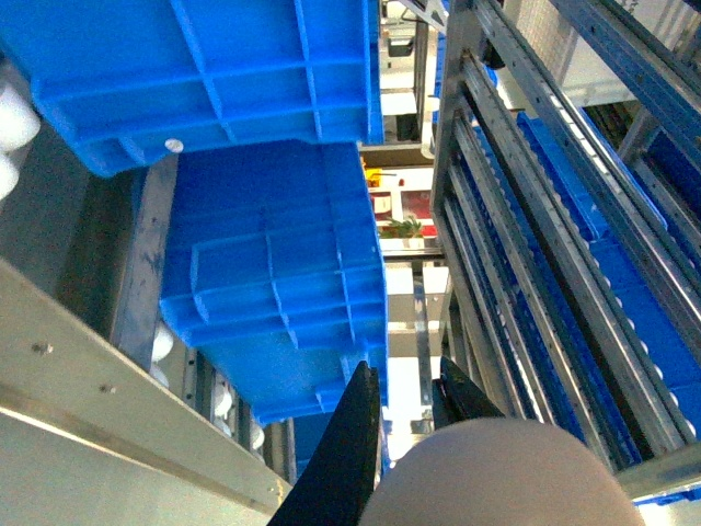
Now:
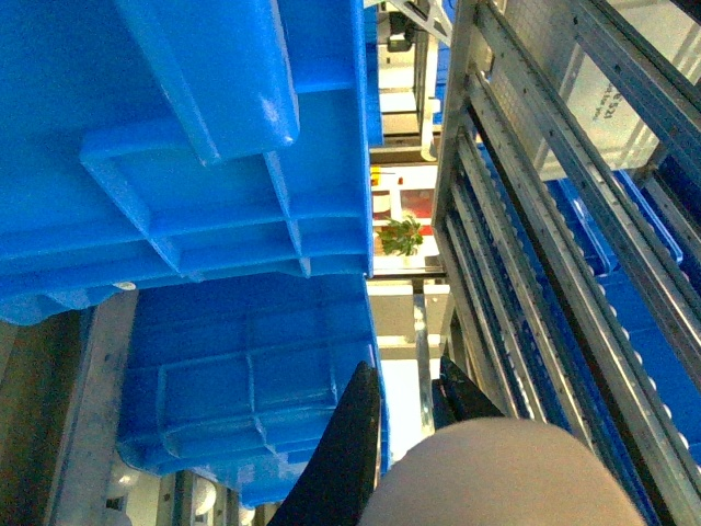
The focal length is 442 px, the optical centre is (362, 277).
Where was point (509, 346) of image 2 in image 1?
[505, 317]
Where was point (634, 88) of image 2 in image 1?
[606, 46]
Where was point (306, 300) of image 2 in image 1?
[315, 198]
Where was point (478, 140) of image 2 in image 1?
[474, 123]
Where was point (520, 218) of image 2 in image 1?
[512, 189]
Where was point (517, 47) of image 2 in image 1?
[508, 27]
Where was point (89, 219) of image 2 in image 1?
[167, 58]
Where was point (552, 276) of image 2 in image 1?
[541, 238]
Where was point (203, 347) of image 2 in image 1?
[229, 233]
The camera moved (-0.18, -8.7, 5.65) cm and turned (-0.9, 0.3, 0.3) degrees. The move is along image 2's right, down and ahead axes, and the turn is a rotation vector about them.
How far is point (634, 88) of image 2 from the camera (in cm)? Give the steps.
Same point in image 1: (606, 46)
Lens distortion: small
Corrected for the turn = (606, 46) rotated by (0.9, -0.3, -0.3) degrees = (604, 36)
Parallax in y = 36 - 88 = -52 px
Pixels from centre = 36 - 277 = -241 px
Depth = (focal length * move down - pixels from centre * move ahead) / parallax = (442 * (-8.7) - (-241) * 5.65) / (-52) = (-3845.4 - (-1361.65)) / (-52) = -2483.75 / (-52) = 47.8 cm
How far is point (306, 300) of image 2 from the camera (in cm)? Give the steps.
Same point in image 1: (315, 198)
Lens distortion: small
Corrected for the turn = (315, 198) rotated by (0.9, -0.3, -0.3) degrees = (312, 191)
Parallax in y = 191 - 300 = -109 px
Pixels from centre = 191 - 277 = -86 px
Depth = (focal length * move down - pixels from centre * move ahead) / parallax = (442 * (-8.7) - (-86) * 5.65) / (-109) = (-3845.4 - (-485.9)) / (-109) = -3359.5 / (-109) = 30.8 cm
